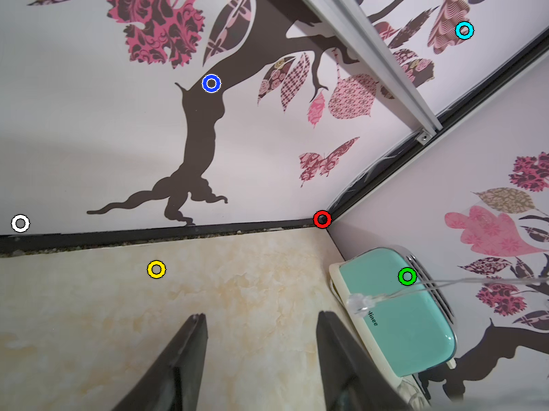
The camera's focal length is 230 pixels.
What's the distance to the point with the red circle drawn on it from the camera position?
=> 36.8 in.
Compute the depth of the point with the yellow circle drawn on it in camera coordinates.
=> 14.9 in.
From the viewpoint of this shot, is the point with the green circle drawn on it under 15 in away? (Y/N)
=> N.
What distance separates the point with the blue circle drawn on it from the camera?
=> 11.2 in.
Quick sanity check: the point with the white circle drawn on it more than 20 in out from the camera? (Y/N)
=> N.
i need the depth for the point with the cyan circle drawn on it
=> 16.9 in.
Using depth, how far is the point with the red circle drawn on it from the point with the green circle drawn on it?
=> 15.9 in.
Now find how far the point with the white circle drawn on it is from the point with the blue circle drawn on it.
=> 12.3 in.
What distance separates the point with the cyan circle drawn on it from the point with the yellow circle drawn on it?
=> 26.5 in.
